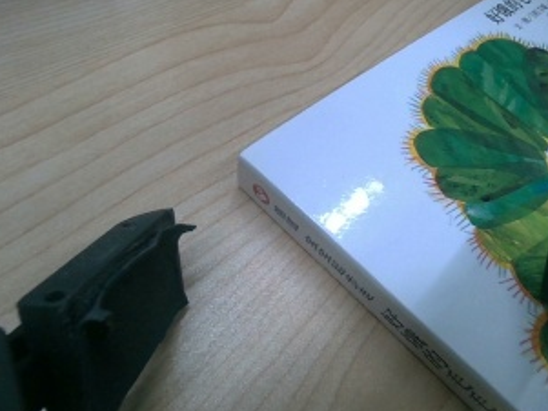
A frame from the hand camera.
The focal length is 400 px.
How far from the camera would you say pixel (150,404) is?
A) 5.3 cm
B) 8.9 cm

B

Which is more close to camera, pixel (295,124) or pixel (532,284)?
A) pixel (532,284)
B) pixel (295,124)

A

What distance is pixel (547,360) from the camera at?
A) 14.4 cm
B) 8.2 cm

B

